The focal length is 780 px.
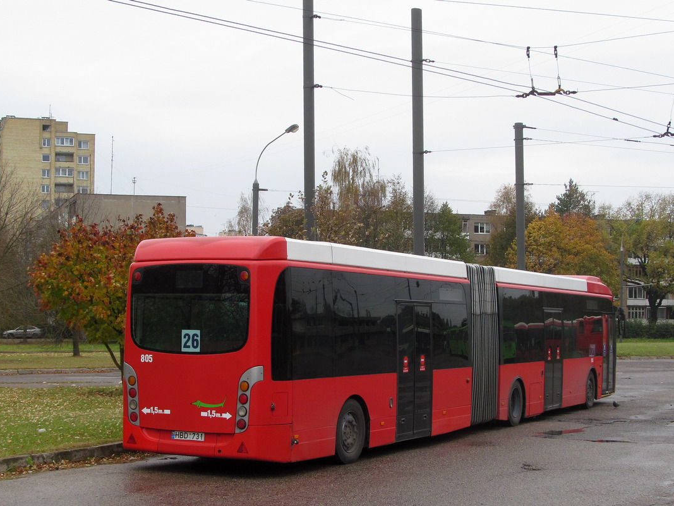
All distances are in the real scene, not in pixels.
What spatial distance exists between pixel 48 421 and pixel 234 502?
6.77m

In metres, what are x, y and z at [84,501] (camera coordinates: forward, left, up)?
(7.69, 2.47, -2.43)

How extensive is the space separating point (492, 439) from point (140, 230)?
11.0 m

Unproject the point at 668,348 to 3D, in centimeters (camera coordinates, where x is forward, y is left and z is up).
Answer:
(5336, -2263, -649)

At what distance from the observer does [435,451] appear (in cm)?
1201

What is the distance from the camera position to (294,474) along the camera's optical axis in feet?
31.7

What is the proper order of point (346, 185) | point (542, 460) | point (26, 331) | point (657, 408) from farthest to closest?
point (26, 331) > point (346, 185) > point (657, 408) > point (542, 460)

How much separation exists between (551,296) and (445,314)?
530cm

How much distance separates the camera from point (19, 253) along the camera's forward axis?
47.2 meters

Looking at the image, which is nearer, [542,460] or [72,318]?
[542,460]

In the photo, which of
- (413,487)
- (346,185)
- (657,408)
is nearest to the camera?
(413,487)

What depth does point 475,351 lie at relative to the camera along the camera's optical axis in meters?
14.3

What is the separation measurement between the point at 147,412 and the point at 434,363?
4.99 metres

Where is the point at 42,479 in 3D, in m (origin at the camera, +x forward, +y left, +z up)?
(9.01, 3.37, -2.59)

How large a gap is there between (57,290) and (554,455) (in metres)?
13.4

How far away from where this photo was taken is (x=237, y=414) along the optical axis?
8991 mm

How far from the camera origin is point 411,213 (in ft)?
222

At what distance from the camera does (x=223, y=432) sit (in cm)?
903

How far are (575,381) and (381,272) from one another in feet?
30.6

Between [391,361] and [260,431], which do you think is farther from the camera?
[391,361]

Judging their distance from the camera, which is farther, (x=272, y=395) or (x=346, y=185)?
(x=346, y=185)

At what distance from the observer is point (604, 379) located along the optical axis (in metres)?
20.6

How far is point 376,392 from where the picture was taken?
11028 mm
